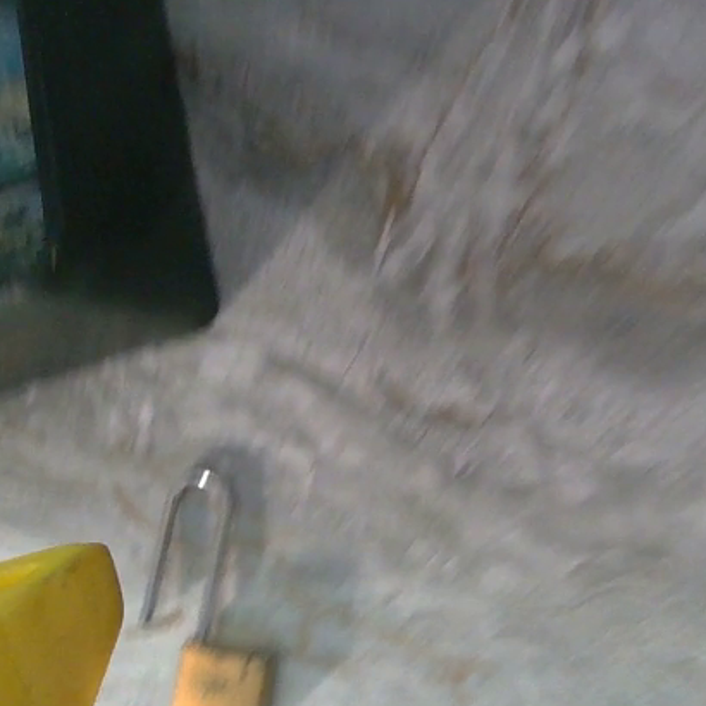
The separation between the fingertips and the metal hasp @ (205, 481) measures 166 millimetres.
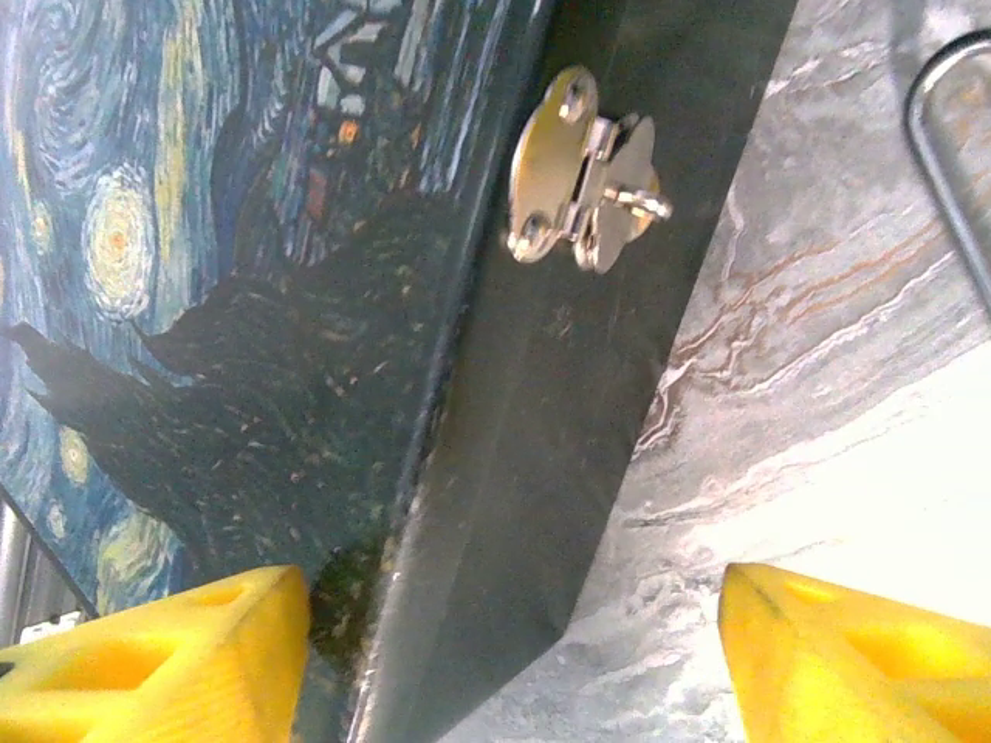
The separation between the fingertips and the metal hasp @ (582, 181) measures 62 millimetres.
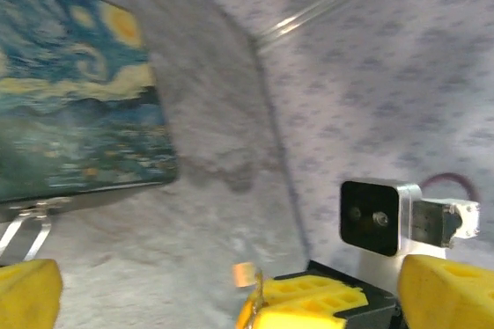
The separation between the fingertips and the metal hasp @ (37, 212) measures 180 millimetres.
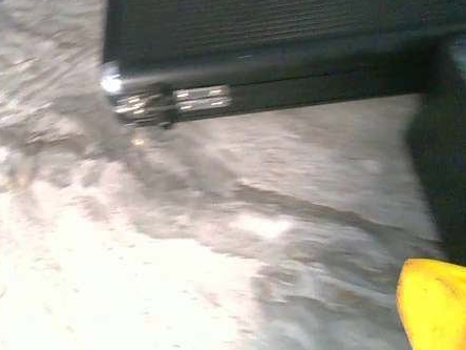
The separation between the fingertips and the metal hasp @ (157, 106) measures 192 millimetres.
